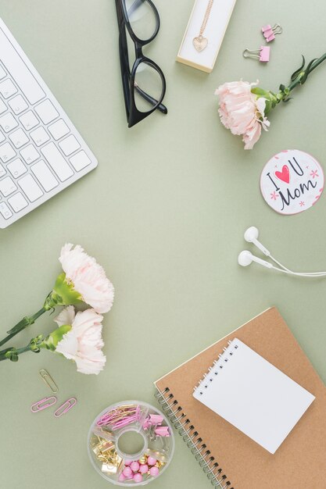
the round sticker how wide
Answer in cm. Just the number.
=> 6.5
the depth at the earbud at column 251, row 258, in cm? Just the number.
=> 66.1
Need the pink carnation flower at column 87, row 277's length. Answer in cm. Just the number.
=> 7.0
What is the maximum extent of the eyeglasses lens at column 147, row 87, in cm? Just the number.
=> 4.6
